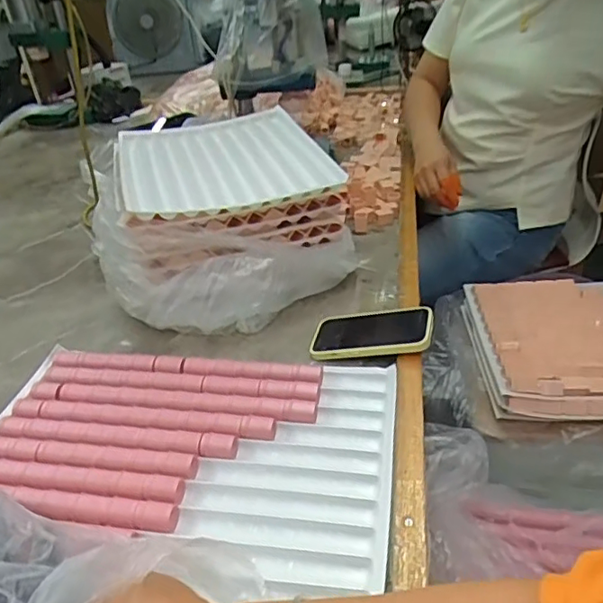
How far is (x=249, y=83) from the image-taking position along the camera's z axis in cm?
126.4

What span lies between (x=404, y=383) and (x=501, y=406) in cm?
29.8

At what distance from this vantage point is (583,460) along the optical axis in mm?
867

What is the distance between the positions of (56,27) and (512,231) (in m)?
1.392

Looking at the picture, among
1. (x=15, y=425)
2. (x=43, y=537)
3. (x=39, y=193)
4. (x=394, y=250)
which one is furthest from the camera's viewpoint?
(x=39, y=193)

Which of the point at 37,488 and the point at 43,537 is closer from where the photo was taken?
the point at 43,537

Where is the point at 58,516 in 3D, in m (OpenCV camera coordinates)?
(-0.225, 0.199, 0.532)

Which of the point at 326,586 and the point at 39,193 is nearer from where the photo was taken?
the point at 326,586

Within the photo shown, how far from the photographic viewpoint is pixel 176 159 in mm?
922

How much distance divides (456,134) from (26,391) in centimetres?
92.6

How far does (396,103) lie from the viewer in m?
1.721

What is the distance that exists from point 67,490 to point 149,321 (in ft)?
0.915

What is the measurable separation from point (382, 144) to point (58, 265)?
0.749 meters

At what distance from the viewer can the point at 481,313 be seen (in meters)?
1.032

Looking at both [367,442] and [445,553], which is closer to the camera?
[367,442]

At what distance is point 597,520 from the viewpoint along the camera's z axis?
77.5 centimetres

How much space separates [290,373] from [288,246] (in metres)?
0.225

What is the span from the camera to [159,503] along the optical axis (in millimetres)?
527

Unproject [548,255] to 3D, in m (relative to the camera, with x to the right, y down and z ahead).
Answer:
(0.549, -0.103, 1.277)

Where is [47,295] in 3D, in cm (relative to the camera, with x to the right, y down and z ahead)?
(-40.7, -0.9, 92.1)

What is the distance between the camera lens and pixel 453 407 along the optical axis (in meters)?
0.896

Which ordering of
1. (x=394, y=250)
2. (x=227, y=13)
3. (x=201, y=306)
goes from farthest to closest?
(x=227, y=13)
(x=394, y=250)
(x=201, y=306)

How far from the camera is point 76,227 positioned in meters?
1.138
